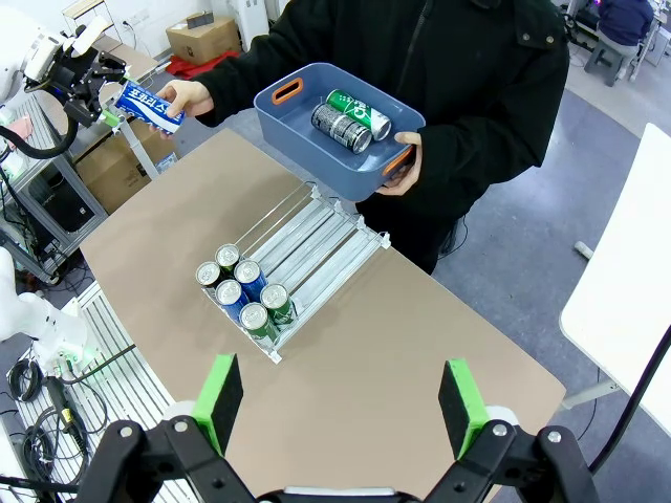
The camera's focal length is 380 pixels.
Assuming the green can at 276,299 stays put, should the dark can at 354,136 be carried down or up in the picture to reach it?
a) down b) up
a
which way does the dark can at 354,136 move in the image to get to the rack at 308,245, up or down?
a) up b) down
b
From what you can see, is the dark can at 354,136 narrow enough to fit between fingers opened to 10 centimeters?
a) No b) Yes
b
